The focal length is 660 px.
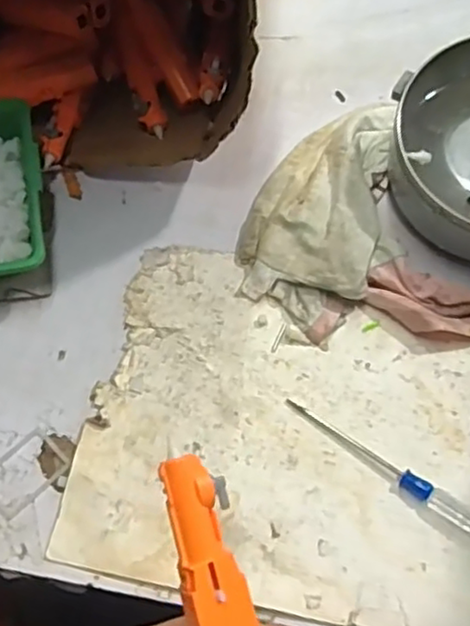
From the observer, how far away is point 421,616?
34.3cm

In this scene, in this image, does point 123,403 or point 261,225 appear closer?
point 123,403

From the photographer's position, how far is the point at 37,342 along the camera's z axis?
409 mm

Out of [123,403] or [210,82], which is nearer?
[123,403]

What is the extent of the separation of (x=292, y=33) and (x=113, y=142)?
0.616ft

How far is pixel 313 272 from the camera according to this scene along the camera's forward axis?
16.33 inches

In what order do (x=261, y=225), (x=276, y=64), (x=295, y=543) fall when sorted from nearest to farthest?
(x=295, y=543), (x=261, y=225), (x=276, y=64)

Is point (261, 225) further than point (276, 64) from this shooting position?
No

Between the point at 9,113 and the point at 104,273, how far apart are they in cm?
12.7

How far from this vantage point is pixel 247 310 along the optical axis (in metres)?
0.423

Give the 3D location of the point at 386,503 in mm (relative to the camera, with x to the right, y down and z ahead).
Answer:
(82, 103, 368)

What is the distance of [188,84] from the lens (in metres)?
0.463

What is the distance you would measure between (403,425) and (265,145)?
225 mm

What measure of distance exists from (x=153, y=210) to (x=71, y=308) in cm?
9.4

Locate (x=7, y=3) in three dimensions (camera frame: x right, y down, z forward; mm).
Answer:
(-168, -229, 463)

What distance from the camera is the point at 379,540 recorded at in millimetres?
360

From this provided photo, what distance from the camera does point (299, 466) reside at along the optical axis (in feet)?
1.237

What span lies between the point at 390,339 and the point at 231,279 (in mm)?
108

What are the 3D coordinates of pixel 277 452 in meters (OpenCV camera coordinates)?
(0.024, 0.079, 0.380)

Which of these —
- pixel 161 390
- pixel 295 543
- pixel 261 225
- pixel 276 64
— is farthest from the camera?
pixel 276 64

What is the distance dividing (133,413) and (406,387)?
0.535 feet

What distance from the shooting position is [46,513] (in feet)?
1.186

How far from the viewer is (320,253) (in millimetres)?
419
